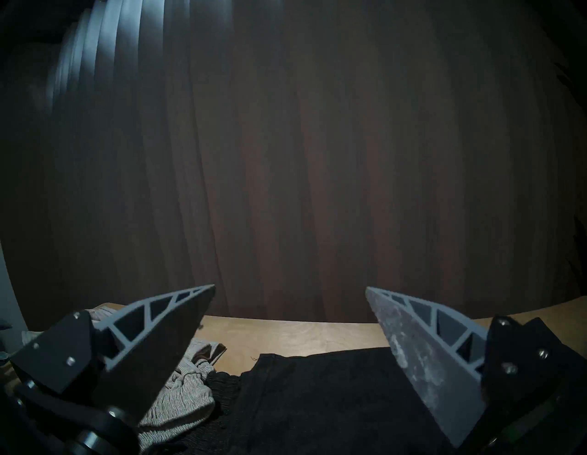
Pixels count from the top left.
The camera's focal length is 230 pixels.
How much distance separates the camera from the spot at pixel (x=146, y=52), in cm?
95.8cm.
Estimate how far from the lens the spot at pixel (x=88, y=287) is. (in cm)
141.5cm.
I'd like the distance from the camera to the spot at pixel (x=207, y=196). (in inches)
39.4in.
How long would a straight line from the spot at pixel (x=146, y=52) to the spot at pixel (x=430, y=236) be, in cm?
158.3cm.
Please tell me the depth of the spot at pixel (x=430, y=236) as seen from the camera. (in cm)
76.6cm.
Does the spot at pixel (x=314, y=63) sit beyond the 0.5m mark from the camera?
Yes.
